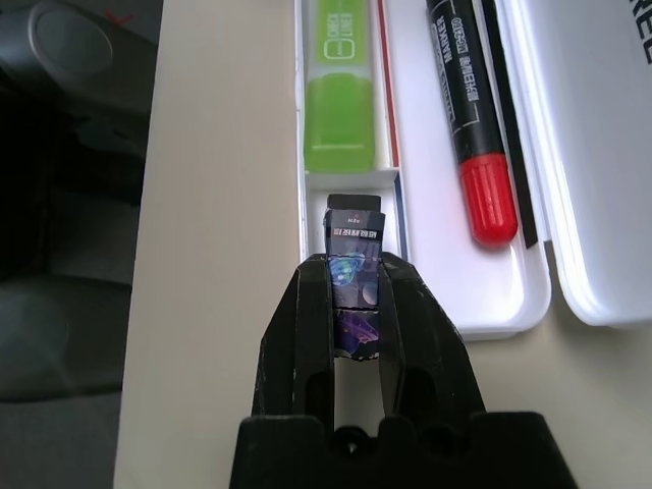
Checking the point at (491, 428) against the small block at (350, 229), the farther from the camera turns out to be the small block at (350, 229).
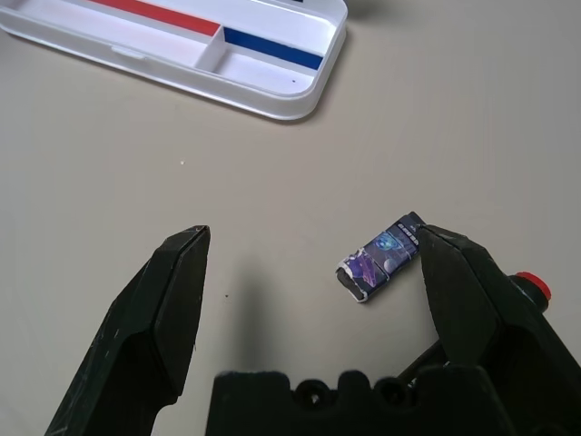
Checking the point at (186, 22) against the block at (381, 257), the farther from the camera turns out to be the point at (186, 22).
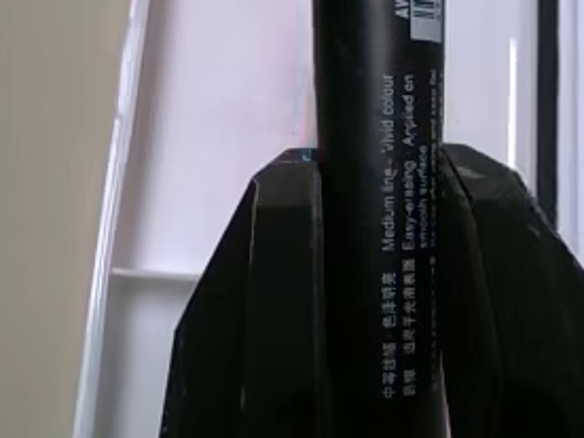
Checking the pen at (381, 43) against the point at (32, 278), the farther from the camera turns out to be the point at (32, 278).
